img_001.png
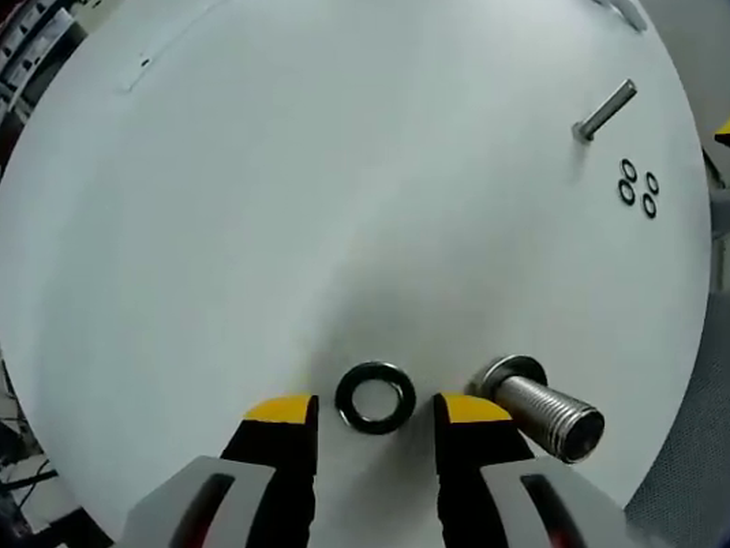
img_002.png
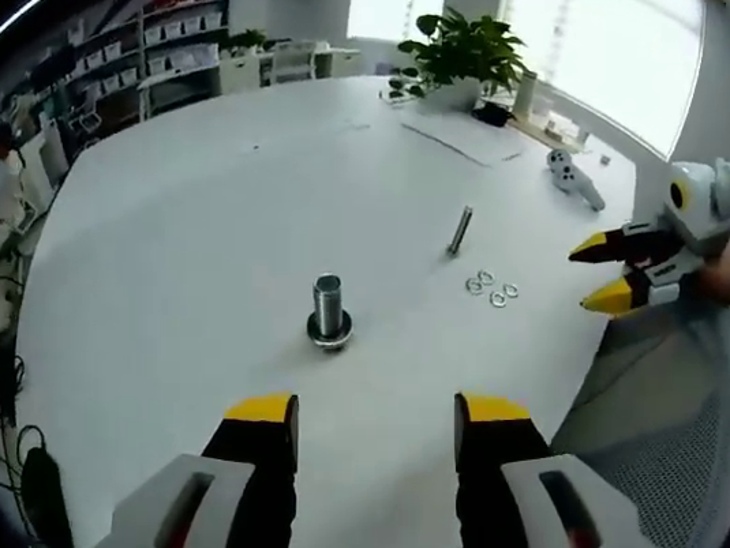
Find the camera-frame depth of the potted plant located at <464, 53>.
0.645 m

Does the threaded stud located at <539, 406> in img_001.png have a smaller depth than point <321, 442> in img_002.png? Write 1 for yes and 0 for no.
1

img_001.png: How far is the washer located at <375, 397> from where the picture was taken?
0.128 m

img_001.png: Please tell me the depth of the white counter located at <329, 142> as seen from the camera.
0.145 m

